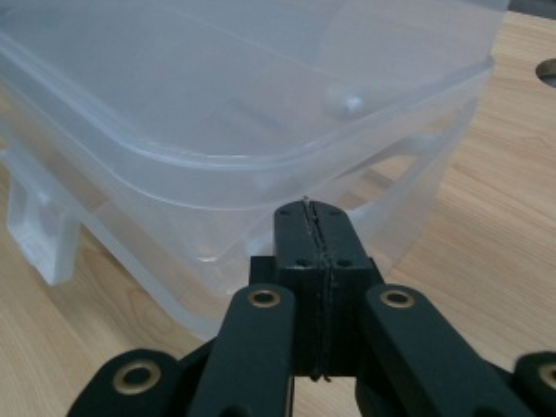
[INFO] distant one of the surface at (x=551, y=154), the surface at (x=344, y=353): the surface at (x=551, y=154)
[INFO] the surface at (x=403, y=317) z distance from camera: 3 inches
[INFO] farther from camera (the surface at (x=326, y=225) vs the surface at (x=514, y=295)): the surface at (x=514, y=295)
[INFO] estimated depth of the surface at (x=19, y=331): 10 inches
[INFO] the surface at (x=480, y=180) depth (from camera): 12 inches
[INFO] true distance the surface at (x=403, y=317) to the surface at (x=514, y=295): 8 inches
